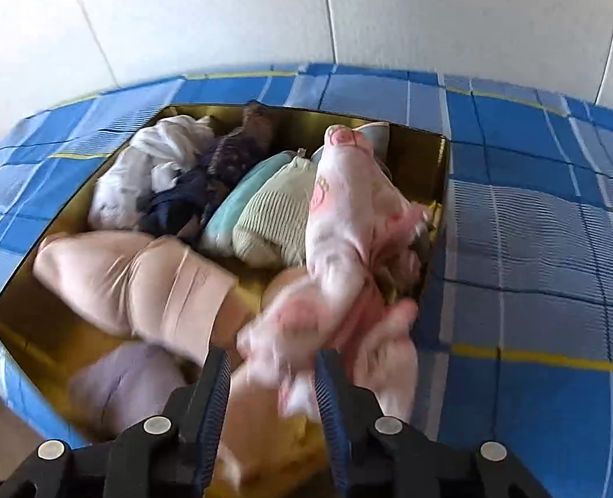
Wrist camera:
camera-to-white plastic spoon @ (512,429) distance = can't see any white plastic spoon
depth at the spot at pixel (50,0) = 0.380 m
the spot at pixel (500,7) → the spot at pixel (236,244) length = 0.424 m
